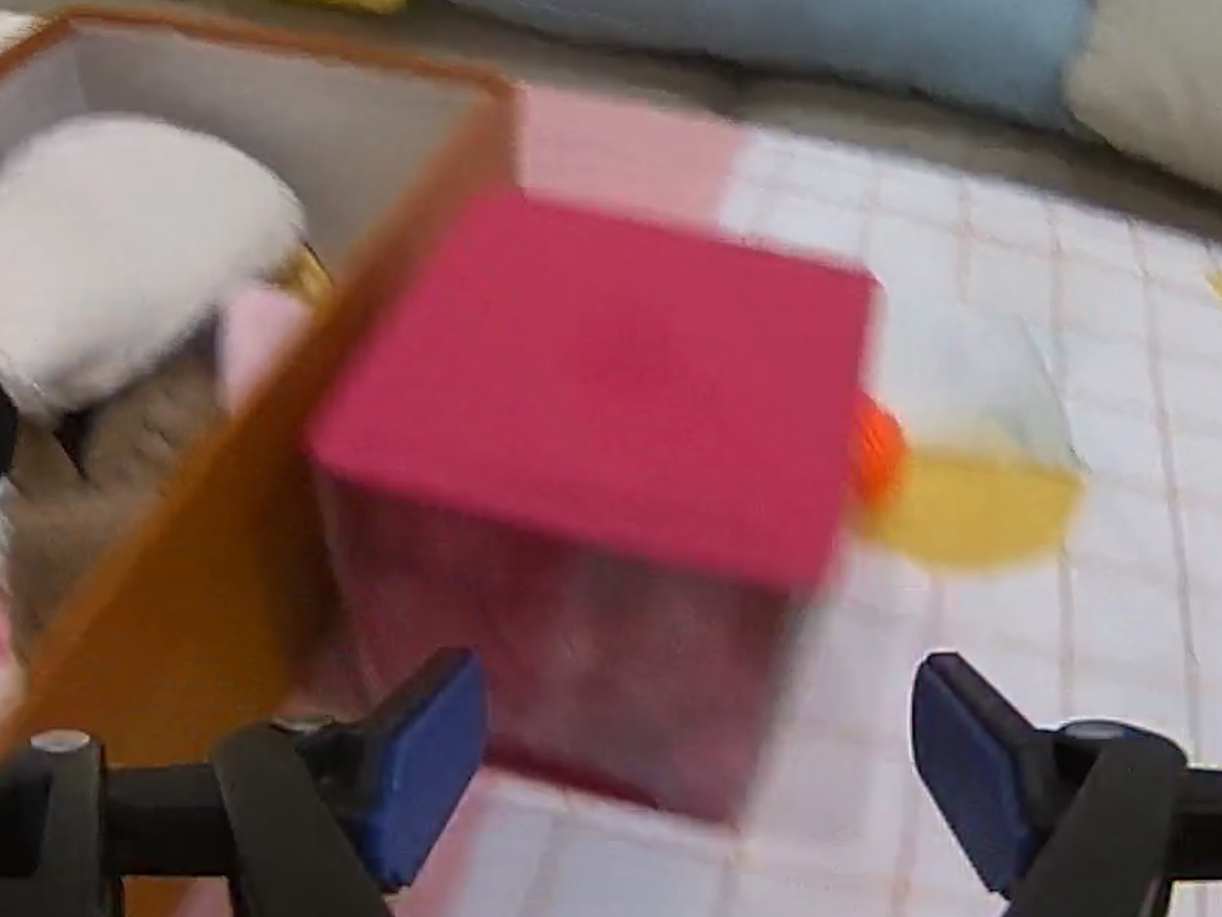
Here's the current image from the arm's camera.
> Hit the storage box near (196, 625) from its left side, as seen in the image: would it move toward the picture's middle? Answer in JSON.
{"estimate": "yes"}
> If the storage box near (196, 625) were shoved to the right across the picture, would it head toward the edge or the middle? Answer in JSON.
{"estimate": "the middle"}
